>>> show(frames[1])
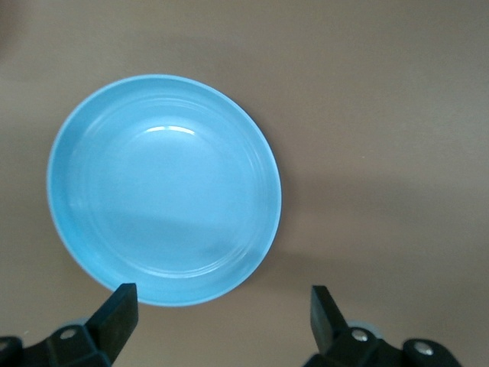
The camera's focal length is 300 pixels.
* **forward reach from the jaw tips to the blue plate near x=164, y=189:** 4.2 in
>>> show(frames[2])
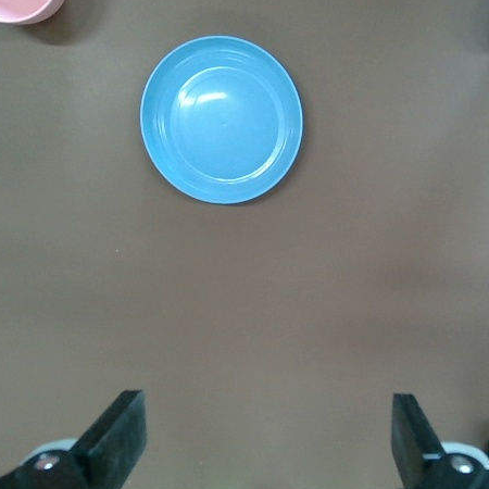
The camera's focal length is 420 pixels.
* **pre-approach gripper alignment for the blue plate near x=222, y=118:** left: 3.3 in, up: 7.2 in
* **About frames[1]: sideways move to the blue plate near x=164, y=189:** left: 2.4 in
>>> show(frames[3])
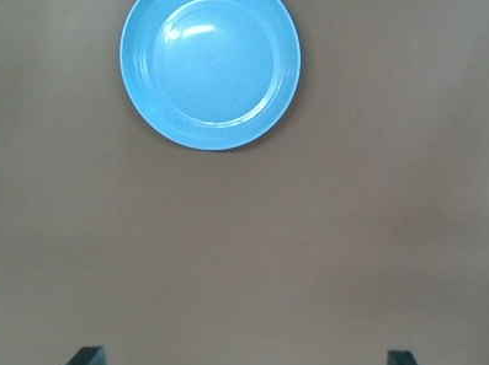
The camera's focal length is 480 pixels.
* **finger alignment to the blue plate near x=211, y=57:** left: 2.6 in, up: 6.5 in
